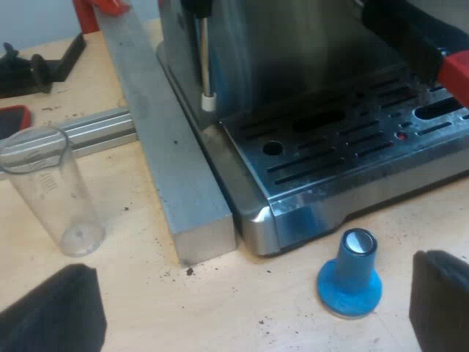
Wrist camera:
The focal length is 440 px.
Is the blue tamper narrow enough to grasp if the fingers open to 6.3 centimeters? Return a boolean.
true
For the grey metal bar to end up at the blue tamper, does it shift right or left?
right
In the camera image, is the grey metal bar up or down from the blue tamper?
up
